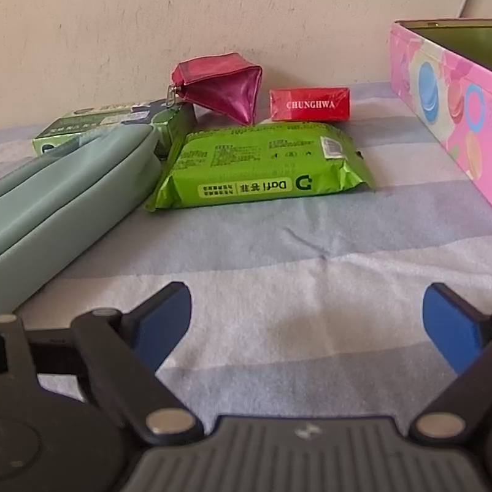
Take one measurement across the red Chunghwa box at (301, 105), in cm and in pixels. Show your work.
True size ≈ 5.8 cm
Edge pixels: (269, 105), (350, 105)
Size in pixels = 350 − 269 = 81 px
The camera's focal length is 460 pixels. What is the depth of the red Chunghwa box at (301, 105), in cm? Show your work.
Depth = focal length × true size ÷ size in pixels = 460 × 5.8 ÷ 81 = 32.9 cm
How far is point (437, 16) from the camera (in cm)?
48.2
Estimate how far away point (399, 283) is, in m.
0.20
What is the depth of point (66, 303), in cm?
19.6
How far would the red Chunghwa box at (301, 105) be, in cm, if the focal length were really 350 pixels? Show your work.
Depth = focal length × true size ÷ size in pixels = 350 × 5.8 ÷ 81 = 25.1 cm
